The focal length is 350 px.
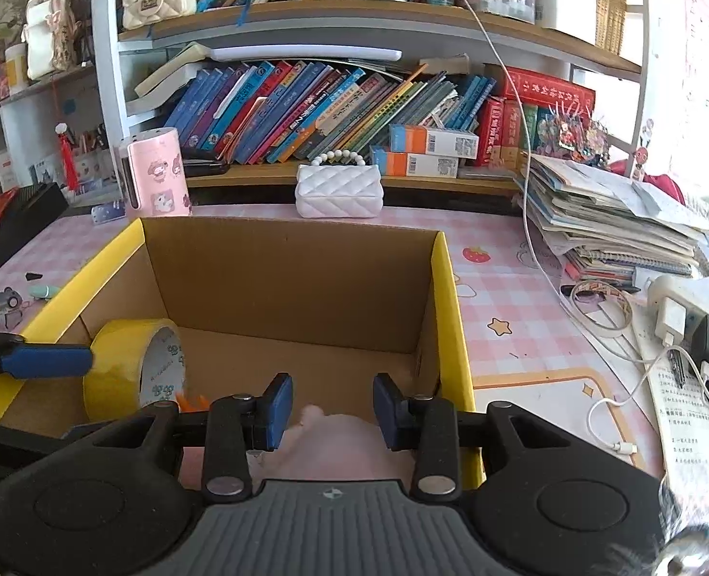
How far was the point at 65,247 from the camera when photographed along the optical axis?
0.46 m

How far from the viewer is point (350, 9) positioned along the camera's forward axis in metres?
0.42

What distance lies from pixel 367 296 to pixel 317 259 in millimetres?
48

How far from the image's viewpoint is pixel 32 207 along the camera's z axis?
494 mm

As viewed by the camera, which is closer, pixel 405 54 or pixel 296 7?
pixel 296 7

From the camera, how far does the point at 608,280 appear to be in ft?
1.31

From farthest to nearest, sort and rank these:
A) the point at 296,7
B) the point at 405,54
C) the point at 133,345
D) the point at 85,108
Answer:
1. the point at 85,108
2. the point at 405,54
3. the point at 296,7
4. the point at 133,345

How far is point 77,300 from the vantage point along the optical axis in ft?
0.61

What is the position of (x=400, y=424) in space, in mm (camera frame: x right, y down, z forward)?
(13, 36, 91)

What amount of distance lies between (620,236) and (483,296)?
215mm

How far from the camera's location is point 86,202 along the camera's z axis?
0.61m

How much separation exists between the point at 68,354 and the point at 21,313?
321mm

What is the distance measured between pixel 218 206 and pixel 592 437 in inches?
23.40

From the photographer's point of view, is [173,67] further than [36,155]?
No

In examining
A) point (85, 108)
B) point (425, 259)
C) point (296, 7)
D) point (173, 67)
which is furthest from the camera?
point (85, 108)

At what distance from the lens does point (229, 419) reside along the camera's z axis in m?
0.08

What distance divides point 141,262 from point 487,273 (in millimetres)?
375

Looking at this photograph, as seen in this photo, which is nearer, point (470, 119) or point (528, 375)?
point (528, 375)

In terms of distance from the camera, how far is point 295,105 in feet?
1.83

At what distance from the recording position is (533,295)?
386 millimetres

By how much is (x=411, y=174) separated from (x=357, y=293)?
1.205 feet

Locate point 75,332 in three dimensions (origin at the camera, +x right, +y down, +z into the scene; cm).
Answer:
(-18.3, 2.9, 18.3)

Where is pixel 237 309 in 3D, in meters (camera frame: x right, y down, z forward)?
(-0.100, 0.018, 0.296)
